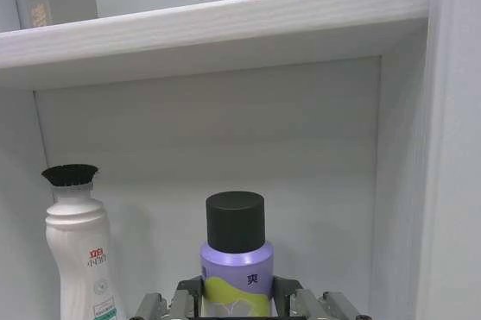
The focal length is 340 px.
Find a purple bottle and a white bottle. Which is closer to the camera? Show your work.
Purple bottle: at (237, 257), depth ≈ 18.2 cm
White bottle: at (81, 287), depth ≈ 23.2 cm
Comparison: 18.2 < 23.2
Closer: purple bottle
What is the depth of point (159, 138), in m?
0.266
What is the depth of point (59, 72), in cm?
20.7
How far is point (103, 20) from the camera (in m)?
0.165
